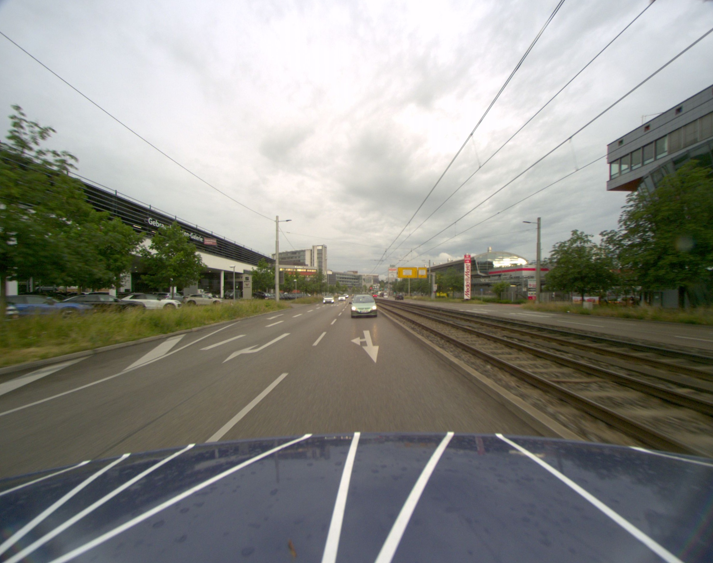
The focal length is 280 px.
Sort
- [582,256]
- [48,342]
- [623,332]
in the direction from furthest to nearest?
[582,256] > [623,332] > [48,342]

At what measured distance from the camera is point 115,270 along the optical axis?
18.8 meters

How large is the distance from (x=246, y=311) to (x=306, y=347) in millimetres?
13971

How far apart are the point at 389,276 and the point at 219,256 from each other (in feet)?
127

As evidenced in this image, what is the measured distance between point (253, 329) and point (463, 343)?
10131 millimetres

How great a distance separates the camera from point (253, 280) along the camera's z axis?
52998 millimetres

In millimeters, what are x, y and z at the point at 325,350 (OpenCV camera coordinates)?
(-927, 2086, 8146)

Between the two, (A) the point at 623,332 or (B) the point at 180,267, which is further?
(B) the point at 180,267

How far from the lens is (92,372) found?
6576 mm

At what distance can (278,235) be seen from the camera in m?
34.4

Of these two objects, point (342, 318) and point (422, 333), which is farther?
point (342, 318)

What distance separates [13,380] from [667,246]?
99.8 ft

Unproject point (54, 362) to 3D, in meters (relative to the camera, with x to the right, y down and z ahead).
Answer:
(-8.02, 2.16, 7.26)

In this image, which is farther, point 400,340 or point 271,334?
point 271,334

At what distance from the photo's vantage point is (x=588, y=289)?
2979 cm

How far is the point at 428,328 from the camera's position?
517 inches

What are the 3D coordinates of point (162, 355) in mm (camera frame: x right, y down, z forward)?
(-5960, 2274, 8384)

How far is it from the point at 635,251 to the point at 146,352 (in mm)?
29805

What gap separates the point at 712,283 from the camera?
17.5 m

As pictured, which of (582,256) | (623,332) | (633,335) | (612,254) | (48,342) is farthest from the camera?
(582,256)

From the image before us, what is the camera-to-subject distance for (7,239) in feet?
25.8

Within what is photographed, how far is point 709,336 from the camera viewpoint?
38.4ft

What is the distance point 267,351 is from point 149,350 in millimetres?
4307
